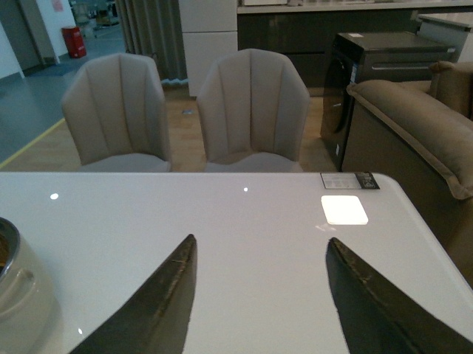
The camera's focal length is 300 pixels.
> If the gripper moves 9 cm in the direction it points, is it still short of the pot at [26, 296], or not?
yes
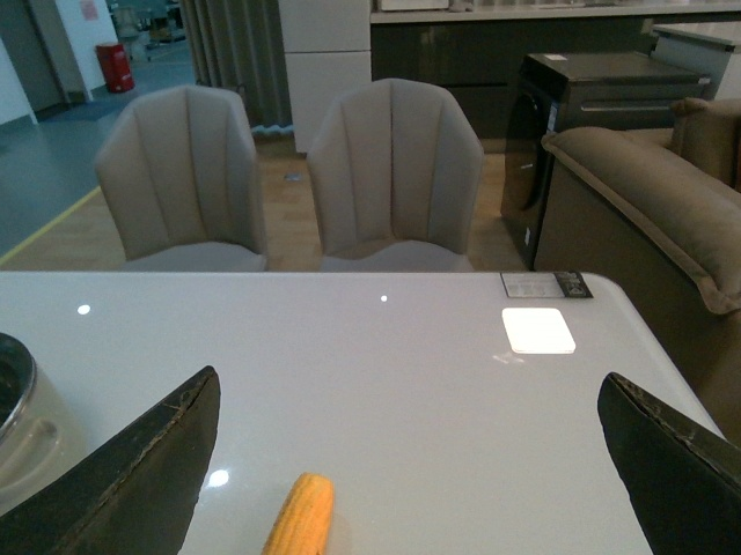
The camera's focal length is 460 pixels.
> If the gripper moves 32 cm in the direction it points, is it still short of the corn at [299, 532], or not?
no
